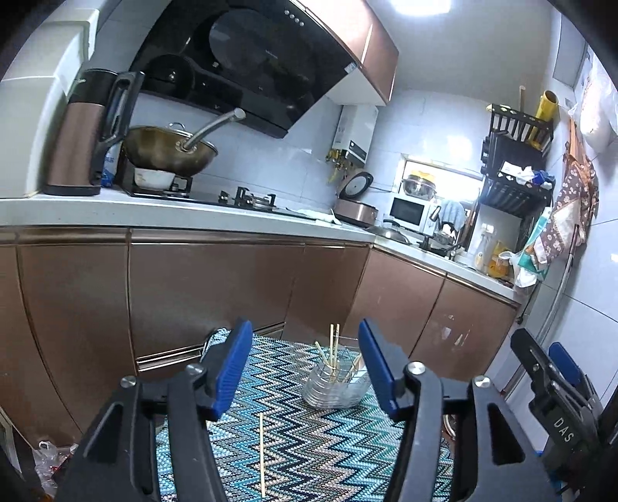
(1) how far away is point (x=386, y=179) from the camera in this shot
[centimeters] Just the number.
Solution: 177.0
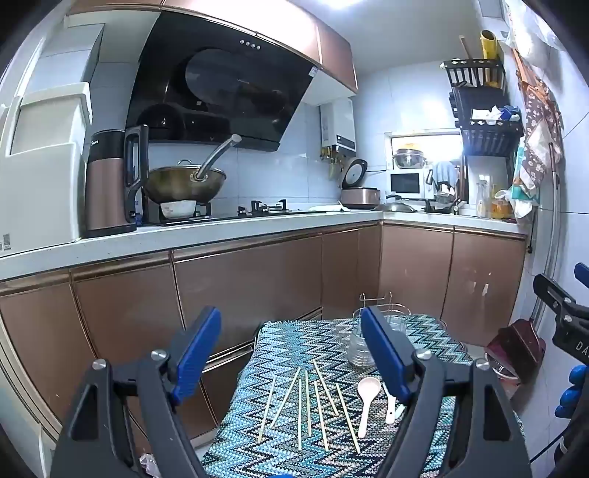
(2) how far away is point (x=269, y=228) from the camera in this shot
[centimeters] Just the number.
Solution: 67.0
